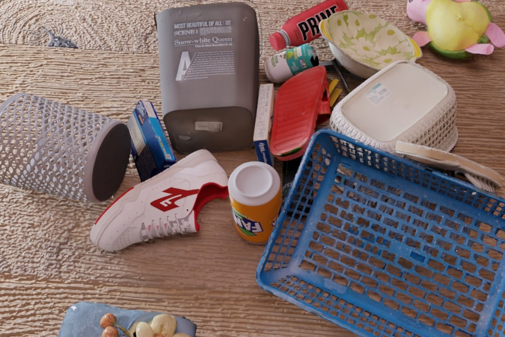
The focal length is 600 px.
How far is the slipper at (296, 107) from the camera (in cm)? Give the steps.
Edges: (307, 69), (296, 158)
Actual size parallel to the image plane ~ 16.0 cm
Size in the image = sqrt((307 - 296)**2 + (158 - 69)**2) = 90 px
Distance from the camera = focal length * actual size / size in the image = 600 * 16.0 / 90 = 106.7 cm
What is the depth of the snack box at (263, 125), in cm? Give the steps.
Edges: (264, 83), (262, 162)
Actual size parallel to the image plane ~ 14.0 cm
Size in the image = sqrt((264 - 262)**2 + (162 - 83)**2) = 79 px
Distance from the camera = focal length * actual size / size in the image = 600 * 14.0 / 79 = 106.3 cm
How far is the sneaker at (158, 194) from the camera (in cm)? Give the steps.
Edges: (98, 247), (226, 173)
Actual size parallel to the image plane ~ 24.1 cm
Size in the image = sqrt((226 - 98)**2 + (247 - 173)**2) = 148 px
Distance from the camera = focal length * actual size / size in the image = 600 * 24.1 / 148 = 97.7 cm
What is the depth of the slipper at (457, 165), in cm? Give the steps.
Edges: (396, 142), (501, 185)
Actual size parallel to the image plane ~ 18.0 cm
Size in the image = sqrt((501 - 396)**2 + (185 - 142)**2) = 113 px
Distance from the camera = focal length * actual size / size in the image = 600 * 18.0 / 113 = 95.6 cm
